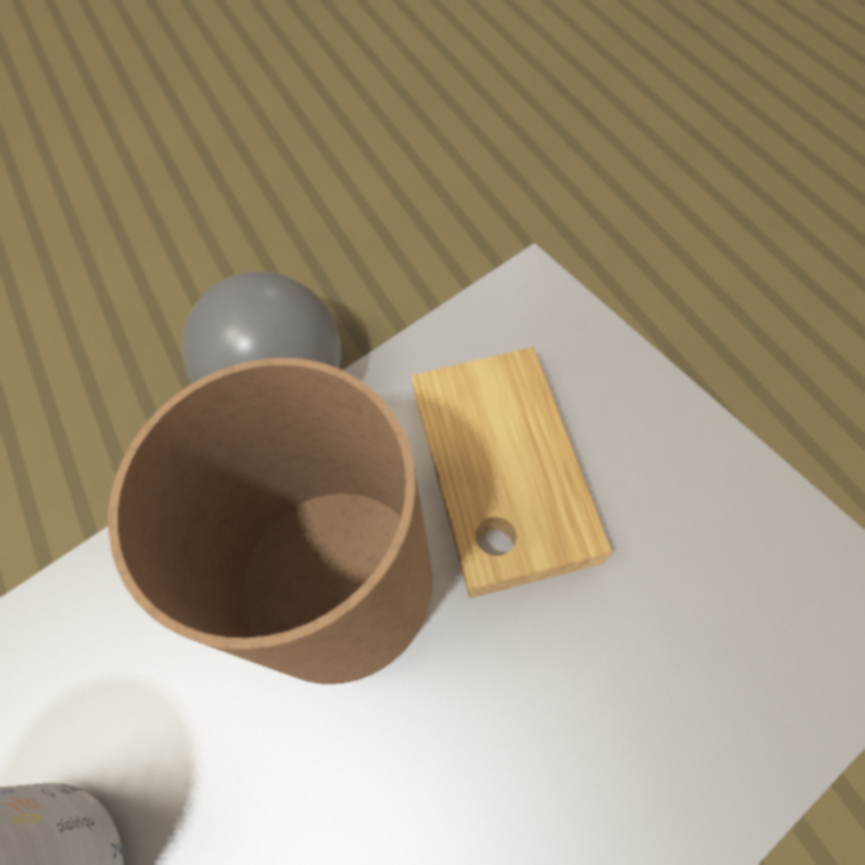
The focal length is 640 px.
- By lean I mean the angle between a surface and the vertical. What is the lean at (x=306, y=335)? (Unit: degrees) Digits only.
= 39
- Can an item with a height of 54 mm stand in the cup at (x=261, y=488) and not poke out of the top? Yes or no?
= Yes.
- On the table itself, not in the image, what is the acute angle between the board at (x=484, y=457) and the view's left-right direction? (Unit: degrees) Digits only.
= 76
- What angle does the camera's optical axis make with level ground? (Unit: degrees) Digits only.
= 64
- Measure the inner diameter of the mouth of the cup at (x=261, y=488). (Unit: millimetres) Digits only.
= 77
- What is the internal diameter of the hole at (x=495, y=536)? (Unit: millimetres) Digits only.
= 16
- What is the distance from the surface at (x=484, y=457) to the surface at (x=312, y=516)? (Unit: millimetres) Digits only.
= 78
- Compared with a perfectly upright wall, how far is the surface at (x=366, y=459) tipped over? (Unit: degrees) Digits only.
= 0
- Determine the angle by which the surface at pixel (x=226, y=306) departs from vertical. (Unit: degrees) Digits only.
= 81
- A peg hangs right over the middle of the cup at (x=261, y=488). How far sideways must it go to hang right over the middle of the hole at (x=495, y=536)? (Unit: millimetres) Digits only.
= 67
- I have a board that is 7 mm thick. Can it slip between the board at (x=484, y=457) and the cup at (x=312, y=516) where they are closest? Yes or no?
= Yes.
